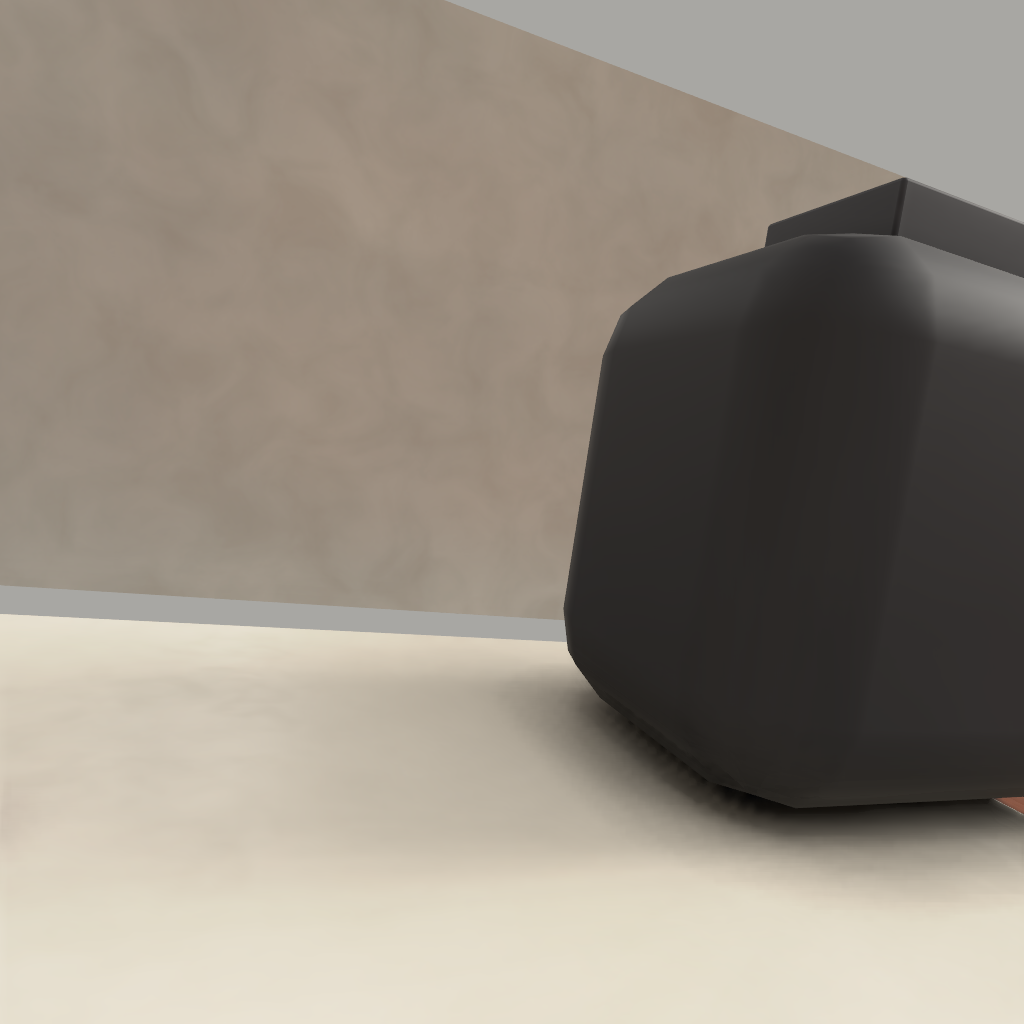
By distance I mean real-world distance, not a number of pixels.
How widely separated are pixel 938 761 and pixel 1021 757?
0.045 meters

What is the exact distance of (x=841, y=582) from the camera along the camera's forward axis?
0.240 meters

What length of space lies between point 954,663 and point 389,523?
11.730 ft

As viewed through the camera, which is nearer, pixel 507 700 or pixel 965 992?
pixel 965 992

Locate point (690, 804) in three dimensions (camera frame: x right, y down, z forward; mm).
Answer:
(67, 109, 274)

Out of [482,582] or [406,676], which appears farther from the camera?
[482,582]

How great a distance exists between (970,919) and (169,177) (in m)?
3.760

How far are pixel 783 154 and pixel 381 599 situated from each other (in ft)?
11.367

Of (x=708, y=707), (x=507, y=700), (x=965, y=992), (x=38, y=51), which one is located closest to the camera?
(x=965, y=992)

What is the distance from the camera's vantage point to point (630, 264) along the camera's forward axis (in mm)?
4048

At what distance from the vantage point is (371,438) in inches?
144.11

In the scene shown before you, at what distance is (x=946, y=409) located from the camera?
0.791 ft

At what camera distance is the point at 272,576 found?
11.721 feet

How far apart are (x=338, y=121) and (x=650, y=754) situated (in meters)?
3.762

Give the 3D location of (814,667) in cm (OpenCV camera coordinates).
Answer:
(10.0, 5.1, 24.2)

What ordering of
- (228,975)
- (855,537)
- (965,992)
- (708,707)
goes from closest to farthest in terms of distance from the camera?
(228,975) < (965,992) < (855,537) < (708,707)

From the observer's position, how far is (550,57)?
374.4 centimetres

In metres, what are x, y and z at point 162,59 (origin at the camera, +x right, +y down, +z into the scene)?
(-1.502, -1.945, 3.144)

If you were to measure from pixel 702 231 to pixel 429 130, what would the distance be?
163.2cm

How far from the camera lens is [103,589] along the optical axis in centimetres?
331.6

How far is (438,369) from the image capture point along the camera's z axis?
3.738 m

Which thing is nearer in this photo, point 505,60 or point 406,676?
point 406,676

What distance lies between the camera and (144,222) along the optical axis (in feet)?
10.483
